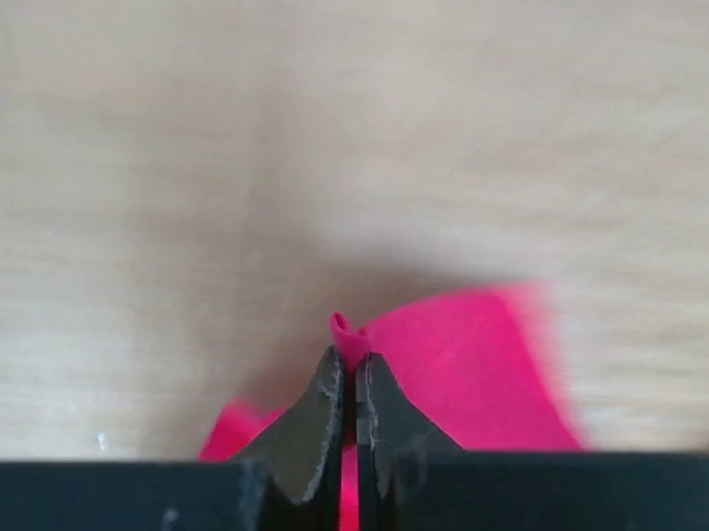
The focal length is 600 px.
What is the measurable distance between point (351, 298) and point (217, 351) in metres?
0.06

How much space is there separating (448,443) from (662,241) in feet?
0.81

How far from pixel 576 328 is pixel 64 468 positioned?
27.9 centimetres

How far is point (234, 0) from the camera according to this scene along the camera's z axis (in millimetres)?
258

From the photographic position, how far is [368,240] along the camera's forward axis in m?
0.27

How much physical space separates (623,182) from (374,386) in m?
0.22

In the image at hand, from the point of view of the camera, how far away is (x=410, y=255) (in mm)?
271

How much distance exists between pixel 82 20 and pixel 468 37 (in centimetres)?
16.5

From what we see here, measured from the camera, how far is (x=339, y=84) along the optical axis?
26.5 centimetres

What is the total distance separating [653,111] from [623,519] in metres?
0.30

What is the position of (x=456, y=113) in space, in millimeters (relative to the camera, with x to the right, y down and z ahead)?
(46, -69, 273)

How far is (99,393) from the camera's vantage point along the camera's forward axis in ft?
0.83

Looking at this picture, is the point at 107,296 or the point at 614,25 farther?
the point at 614,25

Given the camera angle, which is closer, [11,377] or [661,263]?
[11,377]

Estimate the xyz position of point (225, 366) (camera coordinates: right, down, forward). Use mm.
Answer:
(-56, 44, 260)

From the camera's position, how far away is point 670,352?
0.953ft

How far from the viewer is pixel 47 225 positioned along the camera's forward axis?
24.9 centimetres

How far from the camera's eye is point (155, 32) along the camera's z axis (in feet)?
0.83

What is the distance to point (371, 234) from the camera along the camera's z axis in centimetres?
26.8

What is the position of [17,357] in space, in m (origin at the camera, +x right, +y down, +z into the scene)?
(-0.140, 0.038, 0.248)

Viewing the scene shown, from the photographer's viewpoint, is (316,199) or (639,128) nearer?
(316,199)
